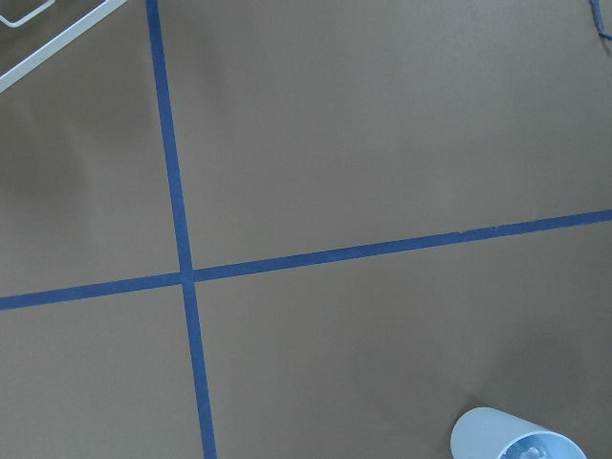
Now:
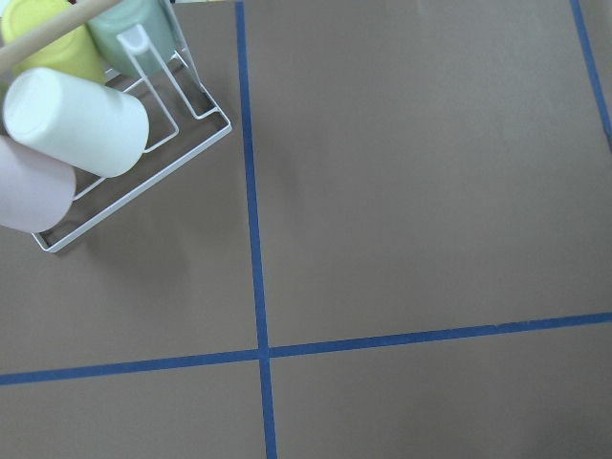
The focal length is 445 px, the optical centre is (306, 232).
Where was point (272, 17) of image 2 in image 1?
out of view
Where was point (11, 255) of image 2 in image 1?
out of view
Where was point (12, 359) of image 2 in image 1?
out of view
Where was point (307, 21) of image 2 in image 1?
out of view
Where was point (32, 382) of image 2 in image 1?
out of view
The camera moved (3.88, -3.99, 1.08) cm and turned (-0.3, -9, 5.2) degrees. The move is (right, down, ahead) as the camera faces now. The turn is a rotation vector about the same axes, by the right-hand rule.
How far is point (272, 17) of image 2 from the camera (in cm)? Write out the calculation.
In image 1: out of view, so can't triangulate
Depth by eye ≈ 43.5 cm
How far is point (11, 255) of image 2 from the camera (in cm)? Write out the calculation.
In image 1: out of view, so can't triangulate
Depth by eye ≈ 42.5 cm
